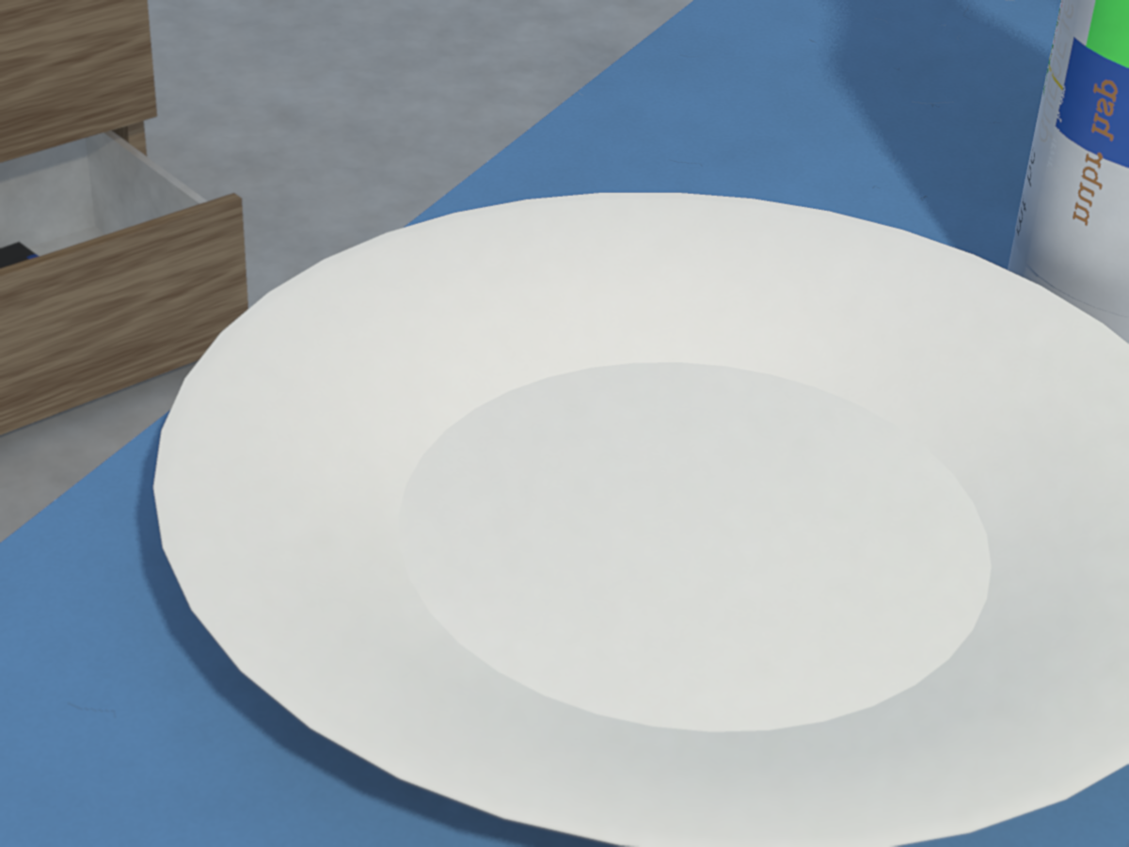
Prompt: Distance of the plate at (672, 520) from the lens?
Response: 30.8 centimeters

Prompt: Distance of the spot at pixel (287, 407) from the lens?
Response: 31.3 centimeters

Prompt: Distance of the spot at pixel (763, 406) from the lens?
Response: 33.6 centimeters

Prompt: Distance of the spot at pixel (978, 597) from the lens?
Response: 29.6 centimeters

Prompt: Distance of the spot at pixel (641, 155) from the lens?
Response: 42.0 centimeters

